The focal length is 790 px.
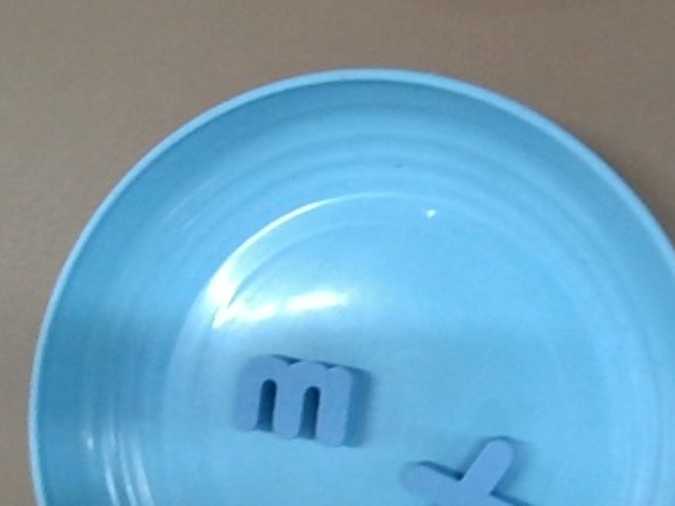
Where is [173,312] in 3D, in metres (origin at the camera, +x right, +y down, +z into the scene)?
(-0.052, 0.020, 0.261)

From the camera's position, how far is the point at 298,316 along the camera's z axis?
0.250 metres

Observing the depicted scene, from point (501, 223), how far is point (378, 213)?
0.039 m

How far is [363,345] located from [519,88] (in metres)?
0.091

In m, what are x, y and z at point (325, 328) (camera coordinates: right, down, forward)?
(-0.003, 0.024, 0.246)

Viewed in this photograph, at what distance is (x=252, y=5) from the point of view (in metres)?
0.271

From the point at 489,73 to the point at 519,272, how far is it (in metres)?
0.062

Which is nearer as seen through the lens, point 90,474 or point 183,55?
point 90,474

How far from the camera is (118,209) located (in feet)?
0.819

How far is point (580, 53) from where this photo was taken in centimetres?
22.9

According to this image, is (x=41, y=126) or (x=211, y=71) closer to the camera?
(x=211, y=71)

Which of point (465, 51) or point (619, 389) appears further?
point (465, 51)

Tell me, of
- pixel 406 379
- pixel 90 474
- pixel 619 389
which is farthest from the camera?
pixel 90 474

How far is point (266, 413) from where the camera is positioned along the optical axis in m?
0.246

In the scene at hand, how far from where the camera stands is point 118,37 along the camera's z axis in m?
0.288

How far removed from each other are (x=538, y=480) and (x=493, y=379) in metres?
0.032

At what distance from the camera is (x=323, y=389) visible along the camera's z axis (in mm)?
238

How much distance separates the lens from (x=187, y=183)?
0.822ft

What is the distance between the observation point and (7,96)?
0.303 m

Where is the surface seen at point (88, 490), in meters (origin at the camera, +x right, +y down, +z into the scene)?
(-0.078, 0.075, 0.254)

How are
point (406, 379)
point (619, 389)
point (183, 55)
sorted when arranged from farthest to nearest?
point (183, 55) > point (406, 379) > point (619, 389)

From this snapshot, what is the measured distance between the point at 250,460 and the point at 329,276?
64mm

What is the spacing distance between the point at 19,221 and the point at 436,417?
0.546ft
